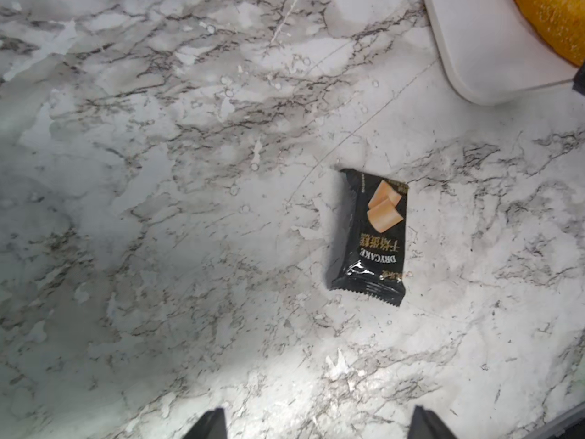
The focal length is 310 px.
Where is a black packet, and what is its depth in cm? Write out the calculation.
Location: (370, 273)
Opposite edges: (366, 294), (379, 177)
Size in the image = √((379 − 366)² + (294 − 177)²) = 118 px
Actual size ≈ 7.2 cm
Distance = focal length × actual size / size in the image = 310 × 7.2 / 118 = 18.9 cm
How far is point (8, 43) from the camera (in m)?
0.16
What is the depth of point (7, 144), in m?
0.16
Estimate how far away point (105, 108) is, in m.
0.17
